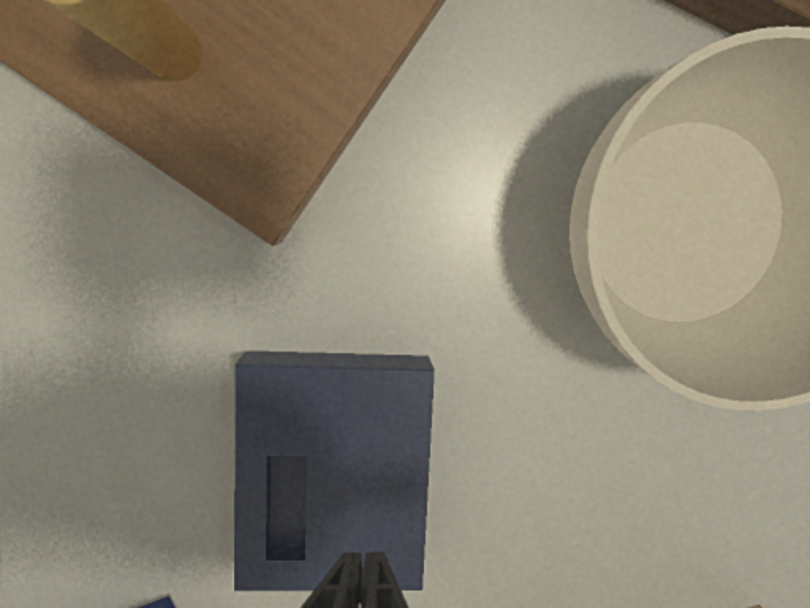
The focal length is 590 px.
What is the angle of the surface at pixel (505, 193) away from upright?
90 degrees.
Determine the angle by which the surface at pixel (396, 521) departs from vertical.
90 degrees.
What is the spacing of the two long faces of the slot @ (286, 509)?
1.1 cm.
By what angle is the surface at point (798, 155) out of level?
57 degrees.
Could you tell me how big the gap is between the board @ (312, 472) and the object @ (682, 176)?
4.6 cm.
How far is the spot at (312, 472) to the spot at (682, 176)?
13.8 cm.
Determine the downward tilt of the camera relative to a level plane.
80 degrees.
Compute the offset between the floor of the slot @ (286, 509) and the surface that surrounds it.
0.7 cm.
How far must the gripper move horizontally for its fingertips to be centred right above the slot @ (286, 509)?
2.3 cm.
